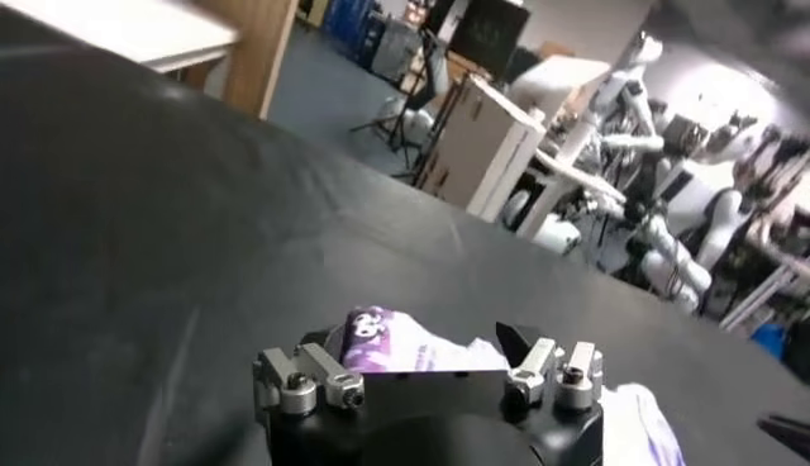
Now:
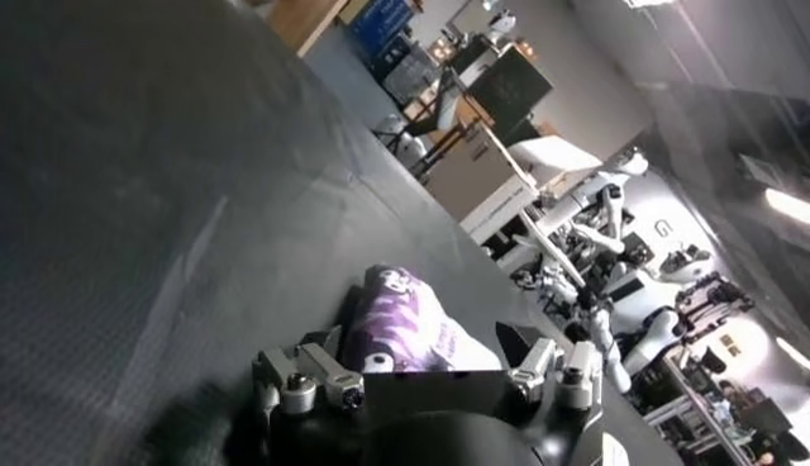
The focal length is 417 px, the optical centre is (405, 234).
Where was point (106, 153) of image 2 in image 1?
[76, 324]
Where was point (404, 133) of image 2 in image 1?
[406, 111]
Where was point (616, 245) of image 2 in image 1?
[655, 141]
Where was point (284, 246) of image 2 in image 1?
[261, 329]
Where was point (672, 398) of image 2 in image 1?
[770, 272]
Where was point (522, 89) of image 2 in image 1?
[501, 25]
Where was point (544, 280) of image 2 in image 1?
[588, 205]
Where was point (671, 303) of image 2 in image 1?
[729, 182]
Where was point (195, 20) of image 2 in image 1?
[137, 138]
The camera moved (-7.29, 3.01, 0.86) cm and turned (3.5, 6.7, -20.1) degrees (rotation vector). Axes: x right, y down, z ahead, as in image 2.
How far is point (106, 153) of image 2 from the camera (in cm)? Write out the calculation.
In image 1: (76, 324)
Lens distortion: small
Corrected for the turn = (76, 324) rotated by (-3.5, -6.7, 20.1) degrees = (-31, 219)
Shift in x = -31 − 106 = -137 px
Pixels from centre = -31 − 405 = -436 px
Depth = (focal length × move right − pixels from centre × move ahead) / shift = (417 × (-7.29) − (-436) × 0.86) / (-137) = (-3039.93 − (-374.96)) / (-137) = -2664.97 / (-137) = 19.5 cm
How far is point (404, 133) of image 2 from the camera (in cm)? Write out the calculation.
In image 1: (406, 111)
Lens distortion: small
Corrected for the turn = (406, 111) rotated by (-3.5, -6.7, 20.1) degrees = (396, 137)
Shift in x = 396 − 404 = -8 px, too small to triangulate
Estimated depth ≈ 378.4 cm
